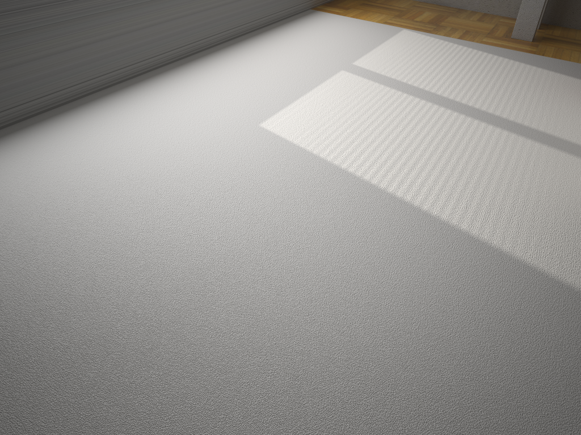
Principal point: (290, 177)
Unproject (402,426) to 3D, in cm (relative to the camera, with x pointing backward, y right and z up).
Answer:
(-141, 31, -70)

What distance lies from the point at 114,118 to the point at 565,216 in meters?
2.44

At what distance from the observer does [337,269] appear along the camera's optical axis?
194 cm

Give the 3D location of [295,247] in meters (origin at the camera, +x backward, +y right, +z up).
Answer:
(-2.03, 0.02, -0.29)

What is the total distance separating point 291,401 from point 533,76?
359cm

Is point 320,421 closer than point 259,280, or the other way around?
point 320,421

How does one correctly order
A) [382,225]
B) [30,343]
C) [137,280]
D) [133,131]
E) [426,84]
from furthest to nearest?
[426,84]
[133,131]
[382,225]
[137,280]
[30,343]

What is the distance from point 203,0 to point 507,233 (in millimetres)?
2820

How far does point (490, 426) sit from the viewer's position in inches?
56.0

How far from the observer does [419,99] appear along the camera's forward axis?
3.47m

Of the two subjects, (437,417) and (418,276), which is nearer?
(437,417)

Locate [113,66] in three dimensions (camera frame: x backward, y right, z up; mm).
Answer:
(-3269, -1152, 724)

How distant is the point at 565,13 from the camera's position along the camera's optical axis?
18.2ft

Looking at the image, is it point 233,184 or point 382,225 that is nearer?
point 382,225

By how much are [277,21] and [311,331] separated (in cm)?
388

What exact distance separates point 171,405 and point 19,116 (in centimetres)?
205

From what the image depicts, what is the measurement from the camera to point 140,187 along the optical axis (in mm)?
2328

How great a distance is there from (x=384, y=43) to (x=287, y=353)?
3.60m

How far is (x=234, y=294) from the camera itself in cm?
179

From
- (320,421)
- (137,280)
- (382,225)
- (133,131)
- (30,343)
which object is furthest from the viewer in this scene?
(133,131)

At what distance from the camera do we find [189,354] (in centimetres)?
156

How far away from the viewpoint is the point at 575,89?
3881 millimetres

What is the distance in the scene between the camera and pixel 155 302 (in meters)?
1.73
